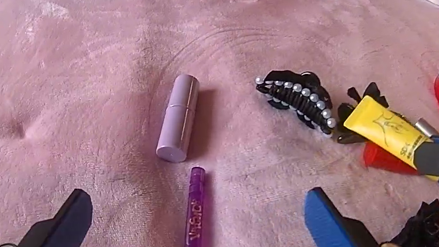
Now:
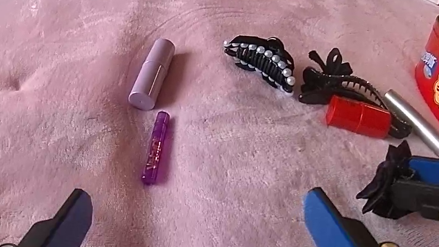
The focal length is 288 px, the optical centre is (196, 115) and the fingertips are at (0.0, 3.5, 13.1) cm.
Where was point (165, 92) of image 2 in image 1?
[196, 141]
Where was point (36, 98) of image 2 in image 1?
[47, 151]
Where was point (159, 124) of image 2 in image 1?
[196, 183]
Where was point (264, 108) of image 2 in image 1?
[306, 156]
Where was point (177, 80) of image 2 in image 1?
[207, 125]
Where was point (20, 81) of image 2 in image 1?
[24, 127]
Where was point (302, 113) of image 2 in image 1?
[342, 156]
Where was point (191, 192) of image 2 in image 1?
out of view
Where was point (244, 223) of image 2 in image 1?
out of view
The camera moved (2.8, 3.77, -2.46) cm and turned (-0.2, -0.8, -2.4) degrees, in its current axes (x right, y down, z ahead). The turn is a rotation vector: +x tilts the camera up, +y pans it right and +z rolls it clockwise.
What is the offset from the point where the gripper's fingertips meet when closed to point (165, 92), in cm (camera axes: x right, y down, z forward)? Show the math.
In image 1: (196, 141)
Lens distortion: small
Without the rotation = (196, 141) rotated by (0.2, 0.8, 2.4) degrees = (199, 140)
Shift in y = 140 − 92 = 48 px
Pixels from centre = 140 − 115 = 25 px
Depth = (focal length × move down − pixels from centre × move ahead) ÷ shift = (288 × 3.77 − 25 × (-2.46)) ÷ 48 = (1085.76 − (-61.5)) ÷ 48 = 1147.26 ÷ 48 = 23.9 cm
Right of the camera = (x − centre x) × depth ÷ focal length = (165 − 196) × 23.9 ÷ 288 = -2.6 cm
Down from the camera = (y − centre y) × depth ÷ focal length = (92 − 115) × 23.9 ÷ 288 = -1.9 cm
Offset = (right, down, depth) − fingertips = (-2.6, -1.9, 23.9) − (0.0, 3.5, 13.1) = (-2.6, -5.4, 10.8) cm
Would closing now pinch that exact spot? no
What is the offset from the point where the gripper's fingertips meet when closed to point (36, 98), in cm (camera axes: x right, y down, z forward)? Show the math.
In image 1: (47, 151)
Lens distortion: too large to triangulate
Depth by eye ≈ 22.6 cm
Right of the camera ≈ -14.2 cm
Down from the camera ≈ -1.5 cm
Offset = (right, down, depth) − fingertips = (-14.2, -1.5, 22.6) − (0.0, 3.5, 13.1) = (-14.2, -5.0, 9.5) cm
Would closing now pinch that exact spot? no
